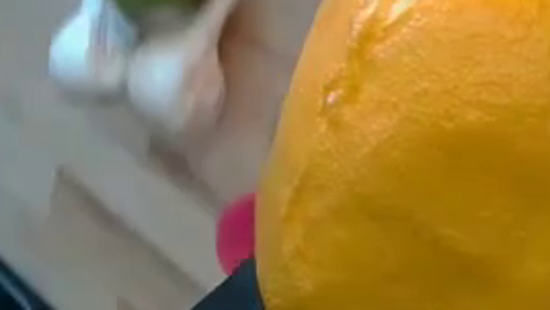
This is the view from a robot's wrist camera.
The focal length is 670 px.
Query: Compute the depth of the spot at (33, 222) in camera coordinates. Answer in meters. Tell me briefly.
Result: The spot at (33, 222) has a depth from the camera of 0.42 m.
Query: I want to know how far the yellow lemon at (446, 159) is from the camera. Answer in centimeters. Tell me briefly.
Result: The camera is separated from the yellow lemon at (446, 159) by 7 cm.
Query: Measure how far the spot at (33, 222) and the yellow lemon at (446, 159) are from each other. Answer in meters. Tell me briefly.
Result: The straight-line distance between the spot at (33, 222) and the yellow lemon at (446, 159) is 0.39 m.
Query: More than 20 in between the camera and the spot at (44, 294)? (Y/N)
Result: N
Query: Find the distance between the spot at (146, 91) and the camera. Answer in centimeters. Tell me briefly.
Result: Along the camera's viewing axis, the spot at (146, 91) is 29 cm out.
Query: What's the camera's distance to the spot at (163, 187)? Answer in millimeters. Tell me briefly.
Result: The distance between the lens and the spot at (163, 187) is 351 mm.
